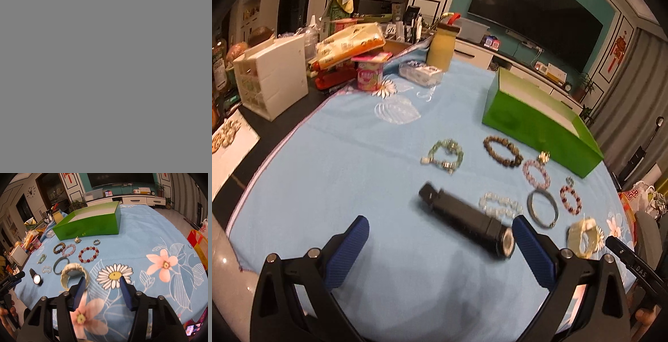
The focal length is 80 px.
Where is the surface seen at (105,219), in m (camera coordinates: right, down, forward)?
(0.008, -0.111, 0.214)

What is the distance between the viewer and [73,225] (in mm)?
252

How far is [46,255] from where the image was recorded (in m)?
0.29

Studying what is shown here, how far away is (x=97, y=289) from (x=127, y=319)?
0.269ft

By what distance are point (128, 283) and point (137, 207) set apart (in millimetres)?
483

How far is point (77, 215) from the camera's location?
1.369ft

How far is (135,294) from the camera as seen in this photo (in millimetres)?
74

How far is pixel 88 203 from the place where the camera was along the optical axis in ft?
4.98

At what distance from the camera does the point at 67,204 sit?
2.93 meters

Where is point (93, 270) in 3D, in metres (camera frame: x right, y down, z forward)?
(-0.021, 0.029, 0.179)

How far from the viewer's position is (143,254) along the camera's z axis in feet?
0.57

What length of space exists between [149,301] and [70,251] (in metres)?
0.25

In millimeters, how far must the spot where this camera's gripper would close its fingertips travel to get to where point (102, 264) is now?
59

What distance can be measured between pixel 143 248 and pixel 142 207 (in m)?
0.40

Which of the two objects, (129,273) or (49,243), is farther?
(49,243)

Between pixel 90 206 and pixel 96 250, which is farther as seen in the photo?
pixel 90 206

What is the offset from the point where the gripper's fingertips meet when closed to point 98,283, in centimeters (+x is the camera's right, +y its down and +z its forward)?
(-1.0, 1.6, 2.5)

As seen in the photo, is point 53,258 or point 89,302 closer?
point 89,302

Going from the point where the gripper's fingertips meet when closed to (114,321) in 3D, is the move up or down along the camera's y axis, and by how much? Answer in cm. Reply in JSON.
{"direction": "down", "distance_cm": 6.7}

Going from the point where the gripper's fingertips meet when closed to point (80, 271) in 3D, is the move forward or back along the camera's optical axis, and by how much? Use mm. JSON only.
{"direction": "forward", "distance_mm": 37}

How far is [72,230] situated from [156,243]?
0.927 ft

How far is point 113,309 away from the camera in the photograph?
0.11m

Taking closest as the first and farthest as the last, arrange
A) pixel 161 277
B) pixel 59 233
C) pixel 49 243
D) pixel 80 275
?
pixel 161 277 < pixel 80 275 < pixel 59 233 < pixel 49 243

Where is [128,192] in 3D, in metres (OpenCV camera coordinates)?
(0.663, -1.642, 1.459)

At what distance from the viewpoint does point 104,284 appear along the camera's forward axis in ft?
0.49

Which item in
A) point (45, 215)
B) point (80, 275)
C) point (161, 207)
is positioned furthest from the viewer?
point (161, 207)

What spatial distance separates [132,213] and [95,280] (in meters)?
0.38
